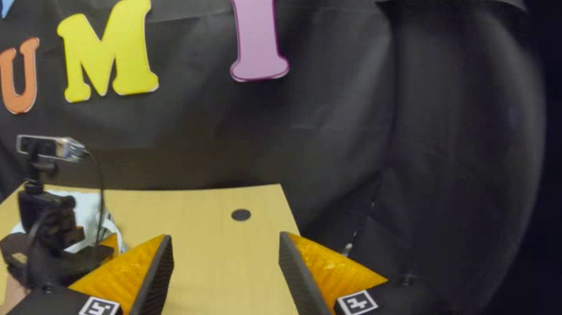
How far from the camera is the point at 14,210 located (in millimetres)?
537

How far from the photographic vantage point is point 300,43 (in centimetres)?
70.2

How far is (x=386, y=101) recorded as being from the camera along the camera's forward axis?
861 mm

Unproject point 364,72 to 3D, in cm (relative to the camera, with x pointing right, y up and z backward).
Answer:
(28.2, 29.9, -79.0)

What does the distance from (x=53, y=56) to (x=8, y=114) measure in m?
0.391

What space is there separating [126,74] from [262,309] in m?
0.770

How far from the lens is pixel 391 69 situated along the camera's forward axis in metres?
0.813

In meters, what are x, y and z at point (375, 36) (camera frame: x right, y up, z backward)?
(0.332, 0.428, -0.750)

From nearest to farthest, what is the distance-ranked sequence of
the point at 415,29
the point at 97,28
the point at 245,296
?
the point at 245,296 → the point at 97,28 → the point at 415,29

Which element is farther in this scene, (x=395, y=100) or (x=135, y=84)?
(x=395, y=100)

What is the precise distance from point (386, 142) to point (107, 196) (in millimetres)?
1015

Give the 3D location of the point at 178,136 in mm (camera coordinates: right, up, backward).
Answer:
(-305, 66, -751)

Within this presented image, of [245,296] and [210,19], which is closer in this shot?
[245,296]

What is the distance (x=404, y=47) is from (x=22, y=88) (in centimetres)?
140.4

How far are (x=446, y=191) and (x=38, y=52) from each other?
4.861 feet

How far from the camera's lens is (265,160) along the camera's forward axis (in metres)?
0.849

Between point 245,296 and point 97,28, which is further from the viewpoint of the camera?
point 97,28

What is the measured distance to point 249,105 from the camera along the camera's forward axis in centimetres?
74.9

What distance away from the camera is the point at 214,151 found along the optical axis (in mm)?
800

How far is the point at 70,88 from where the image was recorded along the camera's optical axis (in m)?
0.622

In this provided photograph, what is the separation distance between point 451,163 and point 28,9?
1585mm

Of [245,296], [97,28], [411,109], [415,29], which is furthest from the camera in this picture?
[411,109]

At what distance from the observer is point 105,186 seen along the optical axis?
2.596ft
